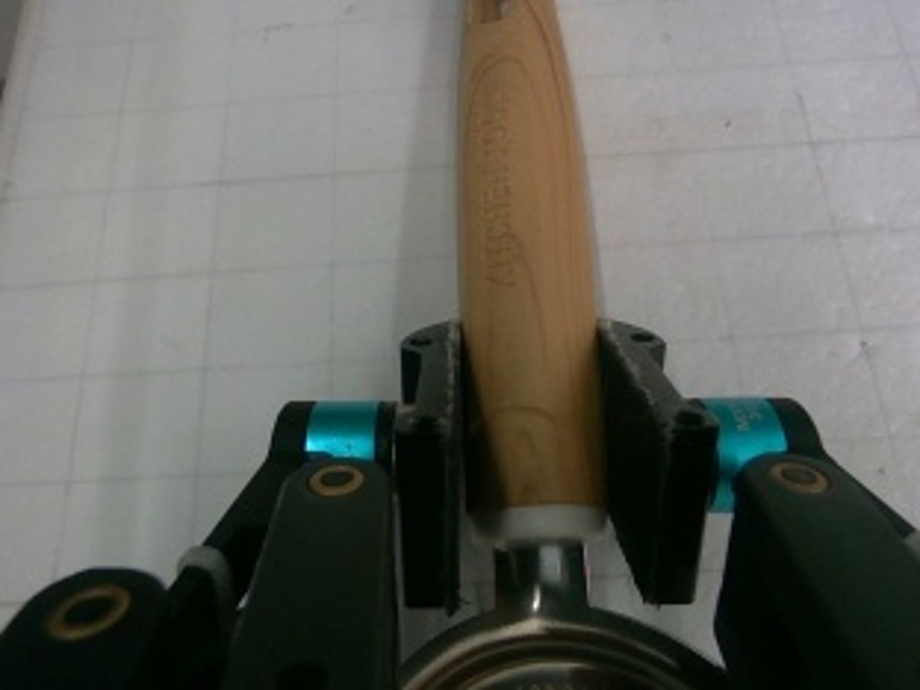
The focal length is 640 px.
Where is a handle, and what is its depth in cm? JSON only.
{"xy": [526, 278], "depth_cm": 8.8}
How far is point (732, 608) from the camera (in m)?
0.071
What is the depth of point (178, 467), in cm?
11.3
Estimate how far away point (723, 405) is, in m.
0.076
